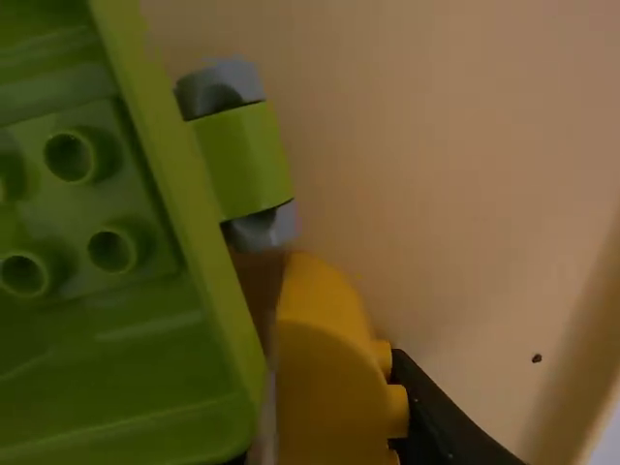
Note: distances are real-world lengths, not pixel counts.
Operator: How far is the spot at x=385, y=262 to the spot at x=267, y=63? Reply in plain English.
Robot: My estimate is 50 millimetres.
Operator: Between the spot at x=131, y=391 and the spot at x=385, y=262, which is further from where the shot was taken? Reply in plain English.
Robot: The spot at x=385, y=262 is farther.
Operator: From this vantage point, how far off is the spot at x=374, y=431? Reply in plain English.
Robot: 70 millimetres from the camera.
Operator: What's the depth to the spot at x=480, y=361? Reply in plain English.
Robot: Roughly 96 millimetres.
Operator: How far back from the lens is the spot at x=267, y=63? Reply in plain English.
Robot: I'd estimate 77 millimetres.
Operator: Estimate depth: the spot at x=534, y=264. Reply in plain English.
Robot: Estimated at 89 millimetres.
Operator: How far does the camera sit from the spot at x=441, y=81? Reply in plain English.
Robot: Its depth is about 77 millimetres.
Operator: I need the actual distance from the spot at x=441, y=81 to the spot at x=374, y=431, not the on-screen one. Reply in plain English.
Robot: My estimate is 70 millimetres.
